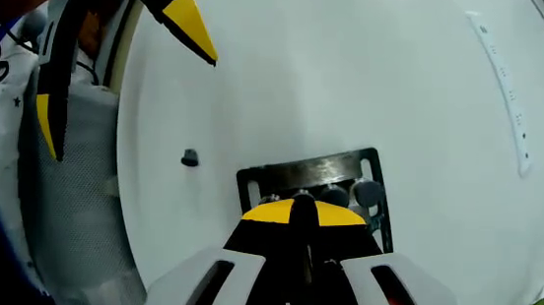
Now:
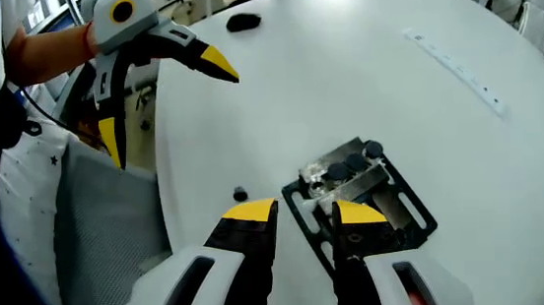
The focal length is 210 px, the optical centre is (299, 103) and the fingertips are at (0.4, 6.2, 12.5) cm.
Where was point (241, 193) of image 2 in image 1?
[192, 160]
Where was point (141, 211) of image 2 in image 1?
[98, 134]
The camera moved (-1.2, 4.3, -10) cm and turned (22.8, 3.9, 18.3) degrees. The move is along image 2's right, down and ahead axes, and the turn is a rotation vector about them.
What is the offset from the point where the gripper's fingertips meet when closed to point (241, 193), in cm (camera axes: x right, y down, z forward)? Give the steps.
In image 1: (192, 160)
Lens distortion: significant, but it mostly cancels in the depth
With the camera's turn undone = (192, 160) rotated by (-22.8, -3.9, -18.3) degrees = (188, 319)
Shift in y = 319 - 193 = 126 px
Pixels from centre = 319 - 103 = 216 px
Depth = (focal length · move down - pixels from centre · move ahead) / shift = (210 · 4.3 - 216 · (-10)) / 126 = (903 - (-2160)) / 126 = 3063 / 126 = 24.3 cm
Right of the camera ≈ -7.5 cm
Down from the camera ≈ 11.5 cm
From the fingertips = (right, down, depth) - fingertips = (-7.5, 11.5, 24.3) - (0.4, 6.2, 12.5) = (-7.9, 5.3, 11.8) cm
Between the fingers? no
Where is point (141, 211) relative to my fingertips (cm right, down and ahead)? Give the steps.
In image 1: (98, 134)
Lens distortion: too large to triangulate
Depth ≈ 21.1 cm
Right of the camera ≈ -23.2 cm
Down from the camera ≈ 15.7 cm
From the fingertips = (right, down, depth) - fingertips = (-23.2, 15.7, 21.1) - (0.4, 6.2, 12.5) = (-23.6, 9.5, 8.6) cm
Between the fingers? no
